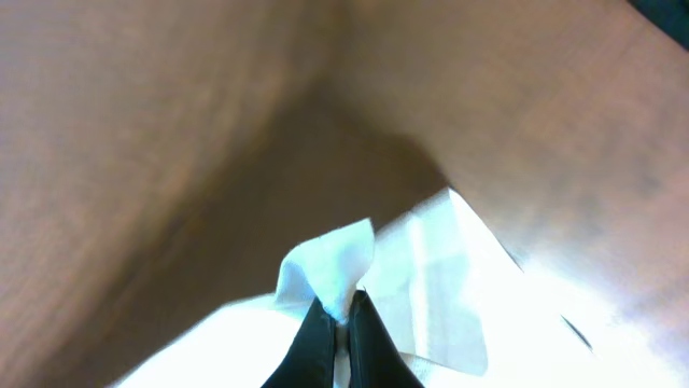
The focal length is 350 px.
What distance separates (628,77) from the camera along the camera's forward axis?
0.584 feet

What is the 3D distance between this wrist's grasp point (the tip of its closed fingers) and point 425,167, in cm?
13.2

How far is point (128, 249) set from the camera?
0.260 meters

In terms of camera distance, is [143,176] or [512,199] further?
[143,176]

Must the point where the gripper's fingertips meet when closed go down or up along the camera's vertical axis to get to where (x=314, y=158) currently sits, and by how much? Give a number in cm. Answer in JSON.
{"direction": "up", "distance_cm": 5.6}

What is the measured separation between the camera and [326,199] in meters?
0.222

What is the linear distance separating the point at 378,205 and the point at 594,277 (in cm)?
12.9

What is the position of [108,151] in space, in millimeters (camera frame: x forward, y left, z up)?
(251, 169, 30)

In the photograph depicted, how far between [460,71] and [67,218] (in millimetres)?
301

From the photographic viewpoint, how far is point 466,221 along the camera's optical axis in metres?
0.206

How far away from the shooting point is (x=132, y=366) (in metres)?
0.277

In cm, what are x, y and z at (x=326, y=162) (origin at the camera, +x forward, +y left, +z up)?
(21.9, 0.9, 1.9)

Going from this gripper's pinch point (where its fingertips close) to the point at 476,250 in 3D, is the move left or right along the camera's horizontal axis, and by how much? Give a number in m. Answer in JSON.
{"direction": "right", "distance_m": 0.080}

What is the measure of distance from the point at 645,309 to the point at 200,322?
0.926ft

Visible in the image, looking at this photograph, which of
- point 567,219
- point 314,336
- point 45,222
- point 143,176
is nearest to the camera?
point 314,336

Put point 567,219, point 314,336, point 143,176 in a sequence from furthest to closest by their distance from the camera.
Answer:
1. point 143,176
2. point 567,219
3. point 314,336

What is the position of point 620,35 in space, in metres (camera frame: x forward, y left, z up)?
(0.176, -0.142, 0.080)

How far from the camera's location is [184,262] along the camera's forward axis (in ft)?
0.826

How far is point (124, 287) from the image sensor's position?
0.267m

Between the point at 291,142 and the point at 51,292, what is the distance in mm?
243

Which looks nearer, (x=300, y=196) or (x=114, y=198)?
(x=300, y=196)

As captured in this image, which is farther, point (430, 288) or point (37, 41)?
point (37, 41)

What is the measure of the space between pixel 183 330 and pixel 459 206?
21.8 centimetres

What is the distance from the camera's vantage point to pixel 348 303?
8.5cm

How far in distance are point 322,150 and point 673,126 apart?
0.611ft

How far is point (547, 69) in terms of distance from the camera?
0.608 feet

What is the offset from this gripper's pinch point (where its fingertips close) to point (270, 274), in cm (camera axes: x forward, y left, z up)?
(14.4, 4.8, -2.1)
